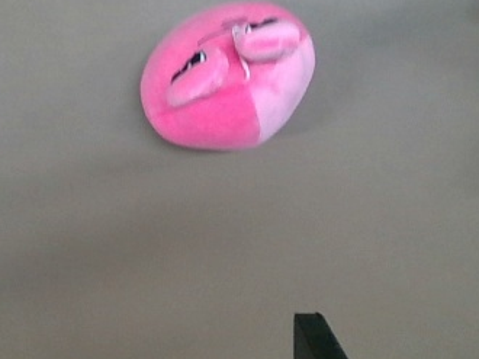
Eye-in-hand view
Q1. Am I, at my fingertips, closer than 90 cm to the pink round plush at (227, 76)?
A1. Yes.

